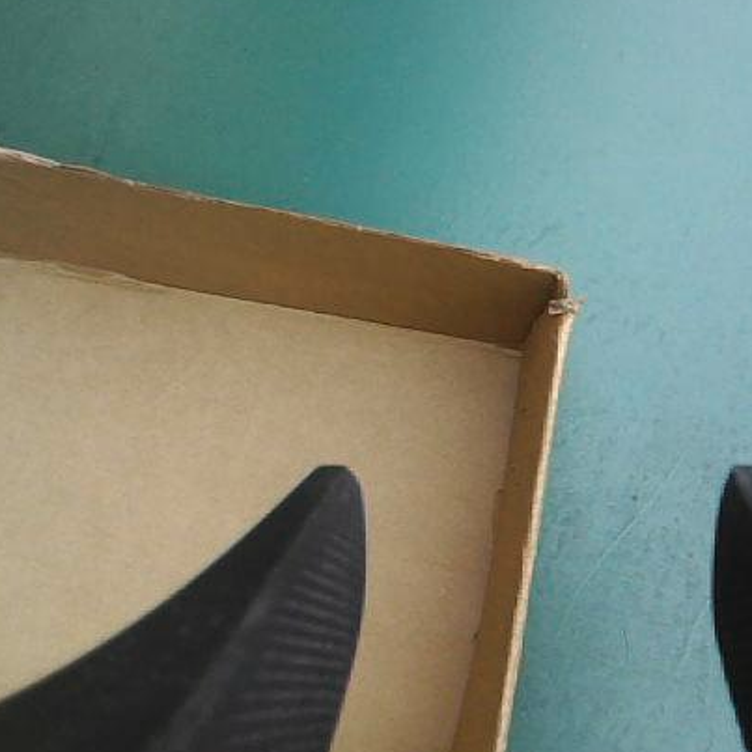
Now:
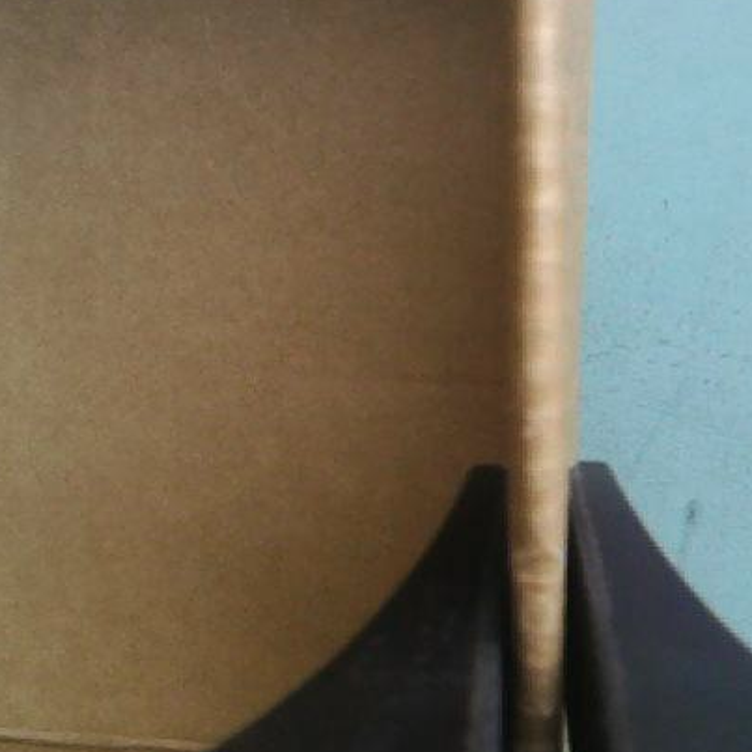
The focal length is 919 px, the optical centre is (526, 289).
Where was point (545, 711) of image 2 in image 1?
moved
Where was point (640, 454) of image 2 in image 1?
out of view
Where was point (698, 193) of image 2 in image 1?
out of view
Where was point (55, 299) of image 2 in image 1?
hidden
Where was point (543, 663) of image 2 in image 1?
moved
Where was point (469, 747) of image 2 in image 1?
on the gripper
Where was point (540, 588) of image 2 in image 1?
moved
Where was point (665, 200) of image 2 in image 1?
out of view
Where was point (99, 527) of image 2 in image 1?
out of view
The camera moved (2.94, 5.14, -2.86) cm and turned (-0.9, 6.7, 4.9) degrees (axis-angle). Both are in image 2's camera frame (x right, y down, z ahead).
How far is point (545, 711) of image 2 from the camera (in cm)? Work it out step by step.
Same point in image 1: it moved, so can't triangulate
Depth by eye ~ 9.5 cm
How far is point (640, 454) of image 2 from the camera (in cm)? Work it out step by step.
Same point in image 1: out of view, so can't triangulate
Depth by eye ~ 41.0 cm
